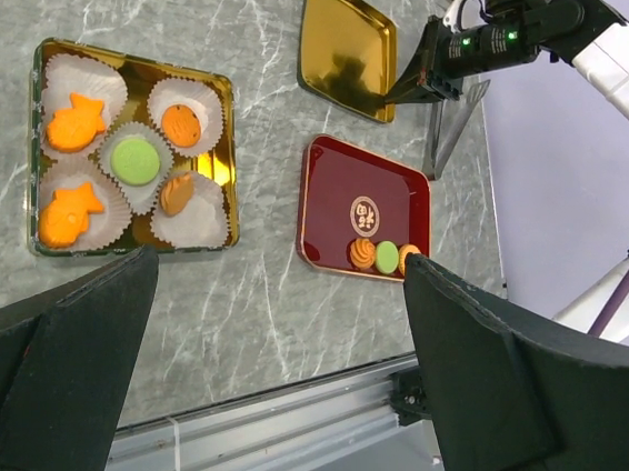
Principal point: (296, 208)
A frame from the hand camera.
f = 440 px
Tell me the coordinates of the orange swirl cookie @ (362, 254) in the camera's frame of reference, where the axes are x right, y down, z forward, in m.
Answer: 0.086, 0.060, 0.561
